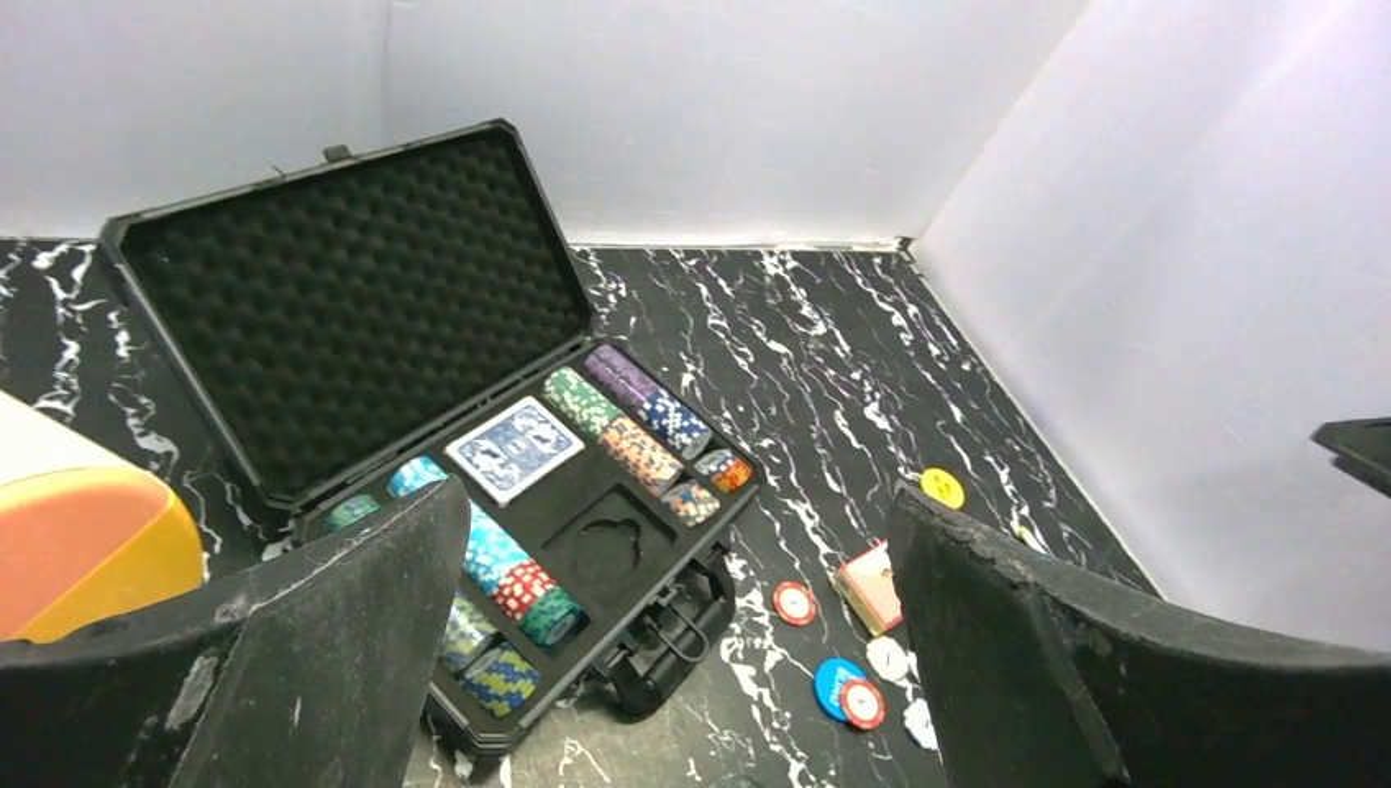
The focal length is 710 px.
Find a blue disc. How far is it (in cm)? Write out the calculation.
Location: (837, 668)
Edge pixels: (825, 711), (846, 660)
Span in the image = sqrt((846 - 825)**2 + (711 - 660)**2) = 55 px
Physical span ~ 4.6 cm
Depth = focal length * physical span / span in the image = 710 * 4.6 / 55 = 59.4 cm
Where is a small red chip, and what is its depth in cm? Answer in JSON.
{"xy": [794, 603], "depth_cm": 62.1}
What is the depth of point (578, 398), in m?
0.607
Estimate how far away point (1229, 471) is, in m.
0.757
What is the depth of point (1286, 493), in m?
0.713
